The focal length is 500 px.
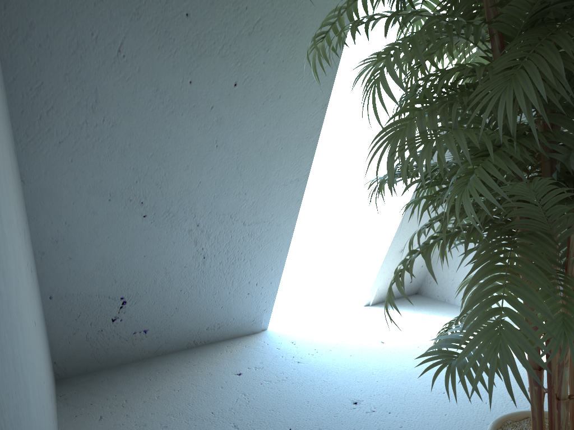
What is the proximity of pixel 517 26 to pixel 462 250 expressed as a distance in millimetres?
2140

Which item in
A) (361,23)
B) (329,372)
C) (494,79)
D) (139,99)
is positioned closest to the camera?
(494,79)

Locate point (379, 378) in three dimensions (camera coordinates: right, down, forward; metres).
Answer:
(0.39, 0.70, 2.11)

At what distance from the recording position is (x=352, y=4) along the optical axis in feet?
3.78

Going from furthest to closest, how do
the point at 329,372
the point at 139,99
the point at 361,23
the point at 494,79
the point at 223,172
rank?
the point at 329,372
the point at 223,172
the point at 139,99
the point at 361,23
the point at 494,79

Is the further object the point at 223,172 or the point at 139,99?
the point at 223,172

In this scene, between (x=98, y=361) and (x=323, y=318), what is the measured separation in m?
1.27

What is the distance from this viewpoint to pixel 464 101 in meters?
0.85

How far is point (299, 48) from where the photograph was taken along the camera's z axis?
1760 millimetres

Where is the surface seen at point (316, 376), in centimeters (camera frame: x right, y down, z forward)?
(13, 71, 219)

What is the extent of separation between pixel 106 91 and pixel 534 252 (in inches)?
51.3

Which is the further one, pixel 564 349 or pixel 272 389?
pixel 272 389

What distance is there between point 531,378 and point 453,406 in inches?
31.9

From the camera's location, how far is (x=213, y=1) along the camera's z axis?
1532 millimetres

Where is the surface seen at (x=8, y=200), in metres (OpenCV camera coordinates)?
(-0.57, -0.03, 1.02)

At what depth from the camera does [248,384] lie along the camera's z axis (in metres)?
2.17

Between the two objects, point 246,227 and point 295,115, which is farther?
point 246,227

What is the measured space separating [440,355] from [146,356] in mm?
1889

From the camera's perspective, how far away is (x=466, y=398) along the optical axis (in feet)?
6.17

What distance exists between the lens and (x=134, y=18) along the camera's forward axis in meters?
1.47

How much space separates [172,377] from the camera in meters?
2.32

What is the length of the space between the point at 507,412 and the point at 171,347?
63.9 inches

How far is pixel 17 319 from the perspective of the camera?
866mm
